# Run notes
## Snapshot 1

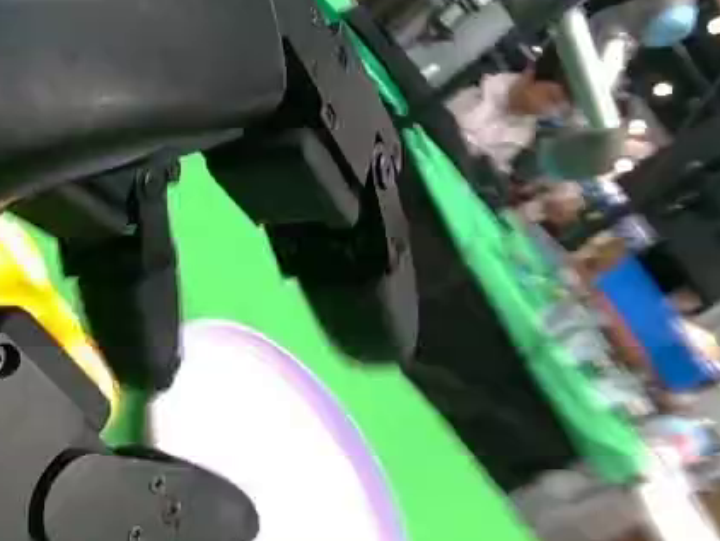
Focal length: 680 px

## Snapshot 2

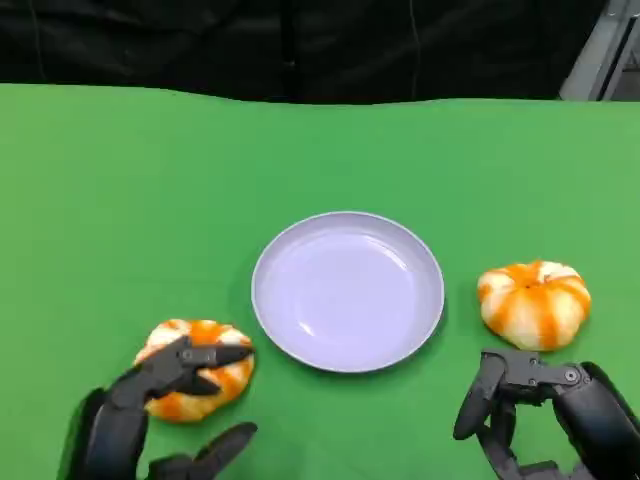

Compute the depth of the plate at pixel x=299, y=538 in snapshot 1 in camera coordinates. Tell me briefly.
The plate at pixel x=299, y=538 in snapshot 1 sits about 35.6 cm away.
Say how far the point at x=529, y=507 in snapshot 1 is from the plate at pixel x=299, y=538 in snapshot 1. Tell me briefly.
I get 93.4 cm.
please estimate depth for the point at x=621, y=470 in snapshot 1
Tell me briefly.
Close to 112.4 cm.
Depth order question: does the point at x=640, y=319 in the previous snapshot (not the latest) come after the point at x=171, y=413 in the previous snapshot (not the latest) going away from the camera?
Yes.
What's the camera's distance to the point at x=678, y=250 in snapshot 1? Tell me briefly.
It's roughly 260.5 cm from the lens.
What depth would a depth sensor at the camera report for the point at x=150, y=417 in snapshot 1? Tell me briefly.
It's 29.6 cm away.
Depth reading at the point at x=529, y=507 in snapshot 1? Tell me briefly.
118.8 cm, roughly.
